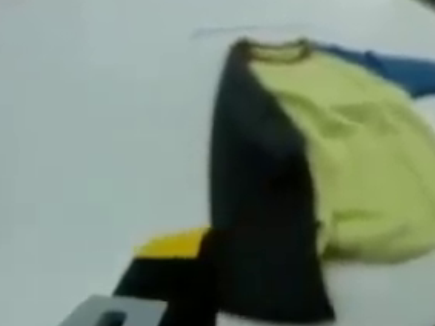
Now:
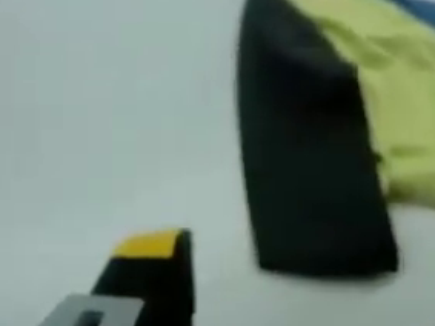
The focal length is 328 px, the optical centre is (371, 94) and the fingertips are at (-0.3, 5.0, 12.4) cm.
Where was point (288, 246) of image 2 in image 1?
[245, 297]
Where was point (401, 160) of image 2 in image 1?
[351, 223]
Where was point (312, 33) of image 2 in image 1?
[273, 109]
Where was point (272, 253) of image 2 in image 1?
[234, 300]
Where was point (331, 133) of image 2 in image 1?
[279, 206]
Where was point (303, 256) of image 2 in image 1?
[256, 304]
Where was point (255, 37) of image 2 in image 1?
[225, 115]
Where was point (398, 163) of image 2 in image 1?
[347, 227]
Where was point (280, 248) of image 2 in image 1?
[241, 296]
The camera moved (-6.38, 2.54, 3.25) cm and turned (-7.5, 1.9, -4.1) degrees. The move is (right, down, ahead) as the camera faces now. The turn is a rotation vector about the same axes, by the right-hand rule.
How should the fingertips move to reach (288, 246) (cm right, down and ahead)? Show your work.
In image 1: (245, 297)
Lens distortion: too large to triangulate
Estimated depth ≈ 19.0 cm
Right of the camera ≈ -5.4 cm
Down from the camera ≈ 9.8 cm
Offset = (right, down, depth) - fingertips = (-5.4, 9.8, 19.0) - (-0.3, 5.0, 12.4) = (-5.1, 4.8, 6.6) cm
Would closing now pinch that exact spot? no
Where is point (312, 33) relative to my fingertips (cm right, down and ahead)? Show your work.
In image 1: (273, 109)
Lens distortion: small
Corrected for the turn = (273, 109) rotated by (7.5, -1.9, 4.1) degrees = (261, 58)
Disparity in x = 261 - 312 = -51 px
Pixels from centre = 261 - 371 = -110 px
Depth = (focal length × move right - pixels from centre × move ahead) / disparity = (328 × (-6.38) - (-110) × 3.25) / (-51) = (-2092.64 - (-357.5)) / (-51) = -1735.14 / (-51) = 34.0 cm
Right of the camera ≈ -6.2 cm
Down from the camera ≈ -6.5 cm
Offset = (right, down, depth) - fingertips = (-6.2, -6.5, 34.0) - (-0.3, 5.0, 12.4) = (-5.9, -11.5, 21.6) cm
Would closing now pinch that exact spot? no
